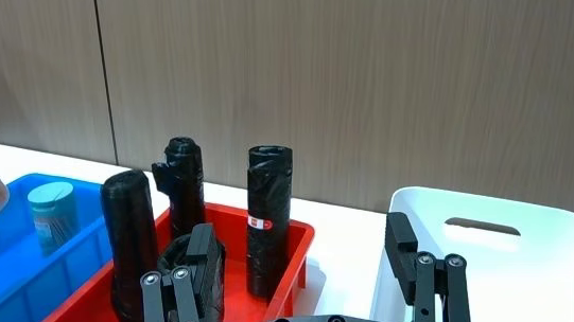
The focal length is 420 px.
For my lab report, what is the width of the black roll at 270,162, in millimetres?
41 mm

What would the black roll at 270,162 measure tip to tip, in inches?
6.4 in

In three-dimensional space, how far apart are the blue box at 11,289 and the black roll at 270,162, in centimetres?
25.6 cm

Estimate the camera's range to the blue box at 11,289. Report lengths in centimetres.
36.7 cm

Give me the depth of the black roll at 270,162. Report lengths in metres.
0.418 m

